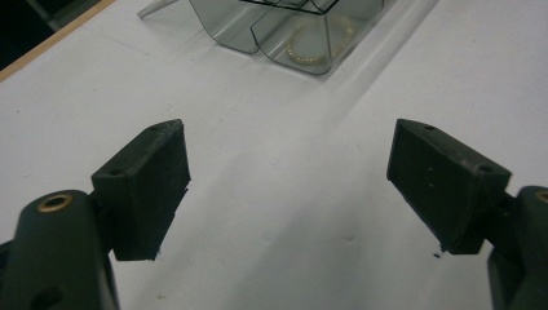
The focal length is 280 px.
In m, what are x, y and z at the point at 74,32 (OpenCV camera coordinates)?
(-0.235, -0.144, 0.326)

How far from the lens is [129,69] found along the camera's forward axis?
0.805 feet

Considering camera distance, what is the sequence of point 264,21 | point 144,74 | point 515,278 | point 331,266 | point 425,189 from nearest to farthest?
1. point 515,278
2. point 425,189
3. point 331,266
4. point 264,21
5. point 144,74

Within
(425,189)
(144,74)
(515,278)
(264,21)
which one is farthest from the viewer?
(144,74)

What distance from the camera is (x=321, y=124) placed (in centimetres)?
15.8

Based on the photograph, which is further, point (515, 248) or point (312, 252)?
point (312, 252)

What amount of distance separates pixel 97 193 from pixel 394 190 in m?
0.114

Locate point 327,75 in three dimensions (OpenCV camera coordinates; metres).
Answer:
(0.034, -0.051, 0.178)

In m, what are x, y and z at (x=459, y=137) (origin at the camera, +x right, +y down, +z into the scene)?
(0.088, -0.009, 0.132)

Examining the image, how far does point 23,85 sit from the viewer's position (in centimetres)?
28.1

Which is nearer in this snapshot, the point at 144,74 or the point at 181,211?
the point at 181,211

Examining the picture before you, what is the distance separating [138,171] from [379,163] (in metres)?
0.107

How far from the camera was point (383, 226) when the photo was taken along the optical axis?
0.390 feet

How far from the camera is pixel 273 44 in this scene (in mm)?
186

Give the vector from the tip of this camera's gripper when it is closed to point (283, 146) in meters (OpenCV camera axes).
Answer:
(0.000, 0.000, 0.048)

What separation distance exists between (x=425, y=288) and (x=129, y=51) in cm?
29.3

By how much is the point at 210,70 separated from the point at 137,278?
148 millimetres

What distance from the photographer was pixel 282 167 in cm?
14.9

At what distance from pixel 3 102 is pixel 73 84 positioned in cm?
8.1

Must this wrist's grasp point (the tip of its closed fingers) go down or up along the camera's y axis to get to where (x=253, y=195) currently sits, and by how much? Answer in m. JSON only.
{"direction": "down", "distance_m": 0.025}

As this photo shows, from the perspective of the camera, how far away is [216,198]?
148mm

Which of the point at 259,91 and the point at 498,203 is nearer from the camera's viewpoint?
the point at 498,203

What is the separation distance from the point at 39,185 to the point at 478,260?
0.252m

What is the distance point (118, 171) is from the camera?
7.2cm

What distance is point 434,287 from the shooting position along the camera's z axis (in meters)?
0.102

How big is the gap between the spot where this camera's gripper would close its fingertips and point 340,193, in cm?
4.2

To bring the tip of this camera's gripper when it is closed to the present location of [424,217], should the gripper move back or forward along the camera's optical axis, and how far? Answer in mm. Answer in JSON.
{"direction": "back", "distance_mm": 21}
